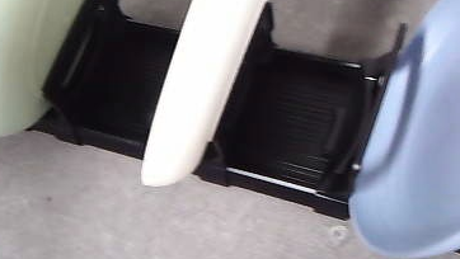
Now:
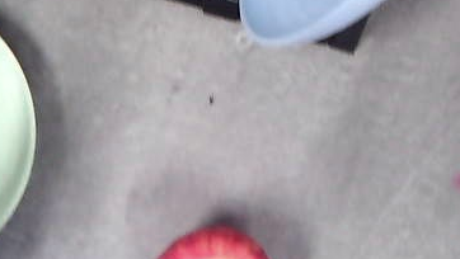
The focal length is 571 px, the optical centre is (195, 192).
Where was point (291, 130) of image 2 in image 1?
out of view
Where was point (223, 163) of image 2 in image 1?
out of view
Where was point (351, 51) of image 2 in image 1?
hidden
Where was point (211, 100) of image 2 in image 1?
out of view
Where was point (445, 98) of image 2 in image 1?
out of view
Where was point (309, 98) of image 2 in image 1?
out of view
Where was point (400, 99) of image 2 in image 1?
out of view
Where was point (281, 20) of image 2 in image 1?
[373, 226]
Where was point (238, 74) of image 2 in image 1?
out of view
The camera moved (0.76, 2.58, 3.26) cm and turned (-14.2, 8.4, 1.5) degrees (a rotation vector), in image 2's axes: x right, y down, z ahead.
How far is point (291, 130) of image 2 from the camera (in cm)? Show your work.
Match in image 1: out of view, so can't triangulate
Estimated depth ~ 35.9 cm
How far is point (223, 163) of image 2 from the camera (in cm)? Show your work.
Match in image 1: out of view, so can't triangulate
Estimated depth ~ 36.2 cm
